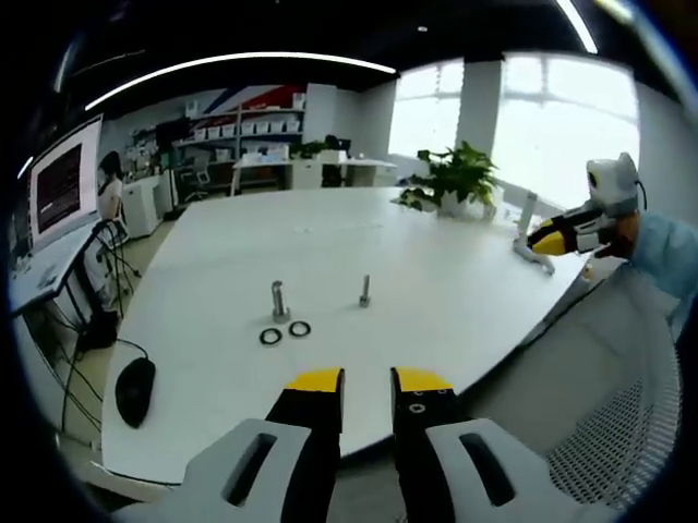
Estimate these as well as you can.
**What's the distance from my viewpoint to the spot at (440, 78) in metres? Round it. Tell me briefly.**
That's 2.7 m.

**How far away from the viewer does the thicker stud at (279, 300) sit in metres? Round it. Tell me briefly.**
It's roughly 0.3 m from the lens.

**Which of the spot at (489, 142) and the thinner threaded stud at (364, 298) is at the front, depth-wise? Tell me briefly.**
The thinner threaded stud at (364, 298) is nearer.

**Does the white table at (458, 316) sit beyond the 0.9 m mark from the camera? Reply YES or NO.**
NO

